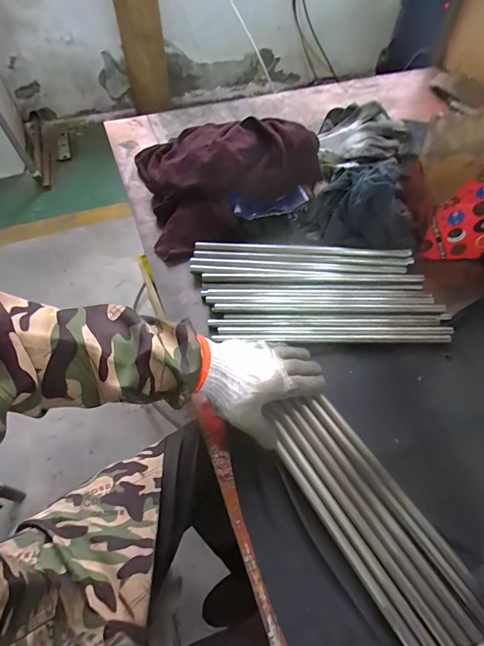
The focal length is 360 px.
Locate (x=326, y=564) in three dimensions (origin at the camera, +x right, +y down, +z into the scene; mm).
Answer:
(88, 253, 374)

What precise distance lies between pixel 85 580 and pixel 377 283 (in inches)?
22.72

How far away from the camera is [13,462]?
3.492 ft

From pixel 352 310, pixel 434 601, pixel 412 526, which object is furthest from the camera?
pixel 352 310

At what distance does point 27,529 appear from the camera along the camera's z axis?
50.0cm

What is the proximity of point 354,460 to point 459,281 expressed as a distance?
0.378 meters

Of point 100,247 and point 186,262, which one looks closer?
point 186,262

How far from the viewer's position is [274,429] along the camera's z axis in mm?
431

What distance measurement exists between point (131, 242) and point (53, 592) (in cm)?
140.8

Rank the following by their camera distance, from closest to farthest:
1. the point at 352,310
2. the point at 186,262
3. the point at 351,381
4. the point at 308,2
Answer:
the point at 351,381
the point at 352,310
the point at 186,262
the point at 308,2

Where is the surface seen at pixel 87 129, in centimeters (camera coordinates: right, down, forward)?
(-85.7, -107.5, 197.9)

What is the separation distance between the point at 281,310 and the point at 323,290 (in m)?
0.077

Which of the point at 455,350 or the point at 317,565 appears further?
the point at 455,350

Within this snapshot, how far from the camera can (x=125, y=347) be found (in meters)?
0.345

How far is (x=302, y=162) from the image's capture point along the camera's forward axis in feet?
2.089

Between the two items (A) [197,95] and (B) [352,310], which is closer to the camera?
(B) [352,310]

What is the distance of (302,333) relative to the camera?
53.6 centimetres

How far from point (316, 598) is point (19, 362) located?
1.187ft

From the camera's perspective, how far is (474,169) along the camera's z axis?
0.610m

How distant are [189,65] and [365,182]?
225.2cm

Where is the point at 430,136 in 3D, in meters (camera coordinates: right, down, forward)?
(0.308, -0.305, 0.582)

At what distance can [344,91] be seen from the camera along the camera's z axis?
1010mm

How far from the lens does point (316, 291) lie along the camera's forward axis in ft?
1.853
